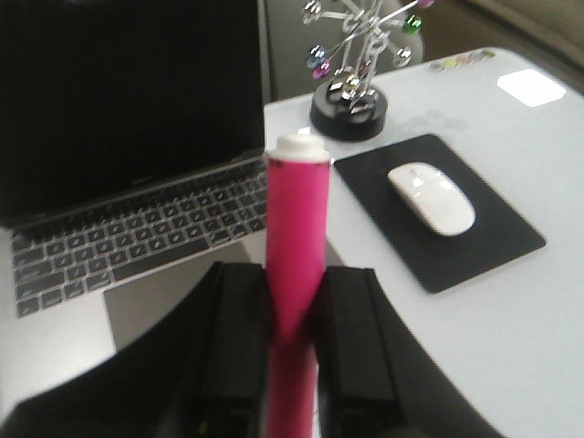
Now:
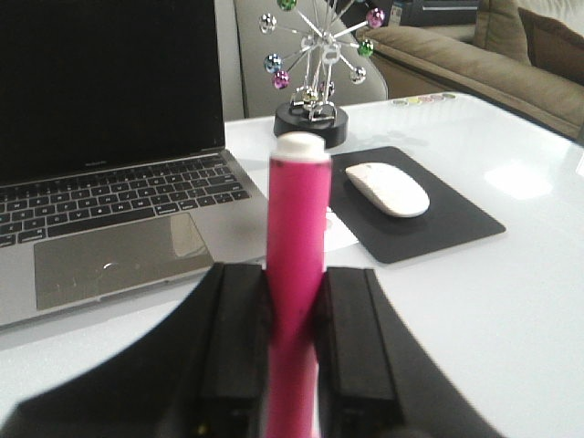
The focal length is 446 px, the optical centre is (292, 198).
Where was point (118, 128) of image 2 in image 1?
[160, 146]
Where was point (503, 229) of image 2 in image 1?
[544, 242]
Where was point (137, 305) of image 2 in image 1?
hidden
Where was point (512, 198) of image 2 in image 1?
[553, 199]
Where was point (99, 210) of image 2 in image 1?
[156, 243]
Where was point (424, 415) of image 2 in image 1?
on the gripper
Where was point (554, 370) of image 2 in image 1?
out of view
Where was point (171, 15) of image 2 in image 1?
[209, 30]
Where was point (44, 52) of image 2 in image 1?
[83, 86]
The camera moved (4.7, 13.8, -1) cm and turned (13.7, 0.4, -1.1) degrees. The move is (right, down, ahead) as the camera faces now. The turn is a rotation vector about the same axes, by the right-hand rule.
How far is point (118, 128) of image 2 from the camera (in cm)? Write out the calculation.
Match in image 1: (160, 146)
Lens distortion: small
With the camera's turn undone = (160, 146) rotated by (-13.7, -0.4, 1.1) degrees = (157, 251)
Parallax in y = 251 − 128 = 123 px
Pixels from centre = 251 − 198 = 53 px
Depth = (focal length × move down − pixels from centre × move ahead) ÷ parallax = (446 × 13.8 − 53 × (-1)) ÷ 123 = (6154.8 − (-53)) ÷ 123 = 6207.8 ÷ 123 = 50.5 cm
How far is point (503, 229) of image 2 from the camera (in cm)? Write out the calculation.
Match in image 1: (544, 242)
Lens distortion: small
With the camera's turn undone = (544, 242) rotated by (-13.7, -0.4, 1.1) degrees = (552, 359)
Parallax in y = 359 − 229 = 130 px
Pixels from centre = 359 − 198 = 161 px
Depth = (focal length × move down − pixels from centre × move ahead) ÷ parallax = (446 × 13.8 − 161 × (-1)) ÷ 130 = (6154.8 − (-161)) ÷ 130 = 6315.8 ÷ 130 = 48.6 cm
